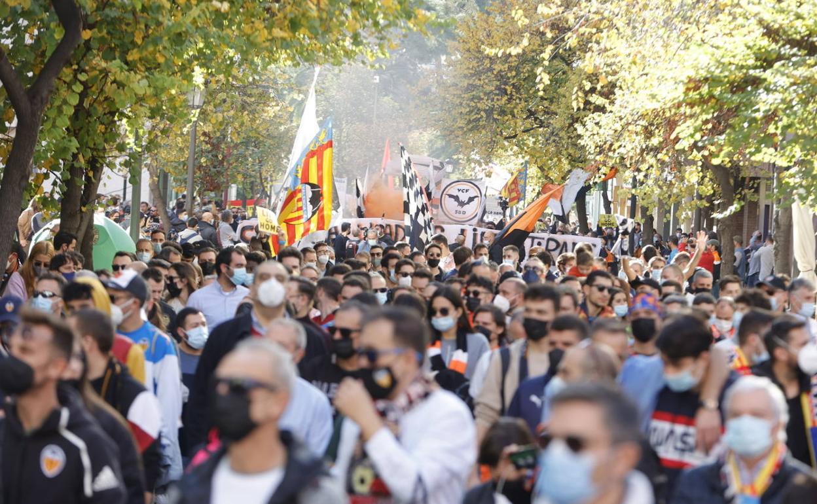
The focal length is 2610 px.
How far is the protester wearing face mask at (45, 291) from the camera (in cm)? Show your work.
Opposite edges: (55, 272), (43, 311)
Physical size ≈ 28.2 cm
Size in pixels = √((55 - 43)² + (311 - 272)²) = 41 px
Depth = focal length × physical size / size in pixels = 2610 × 28.2 / 41 = 1795.2 cm
